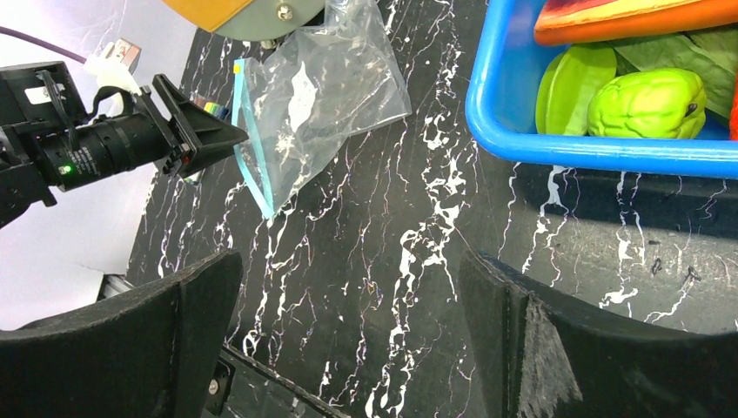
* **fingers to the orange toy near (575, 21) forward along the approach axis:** 198 millimetres
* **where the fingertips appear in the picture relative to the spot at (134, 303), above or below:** above
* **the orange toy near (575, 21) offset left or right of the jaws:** right 163 millimetres
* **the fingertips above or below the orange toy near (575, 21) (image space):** below
